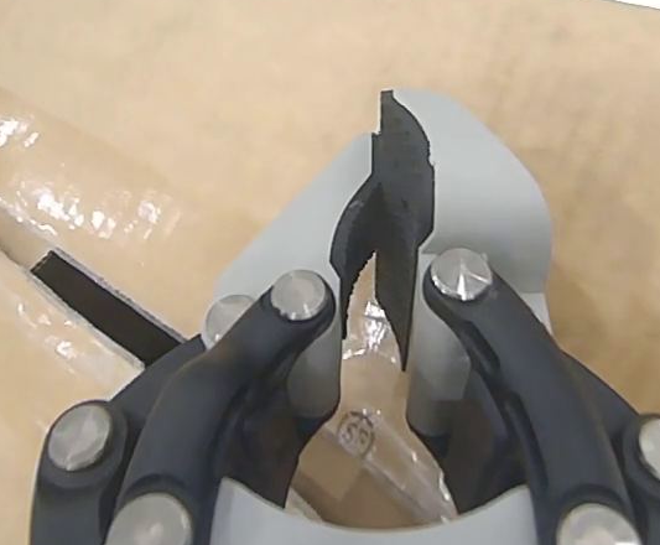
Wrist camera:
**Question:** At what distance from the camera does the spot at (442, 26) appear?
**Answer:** about 14.4 cm

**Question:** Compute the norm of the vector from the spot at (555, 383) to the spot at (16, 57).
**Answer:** about 22.3 cm

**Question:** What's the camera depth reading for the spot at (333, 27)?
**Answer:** about 15.9 cm

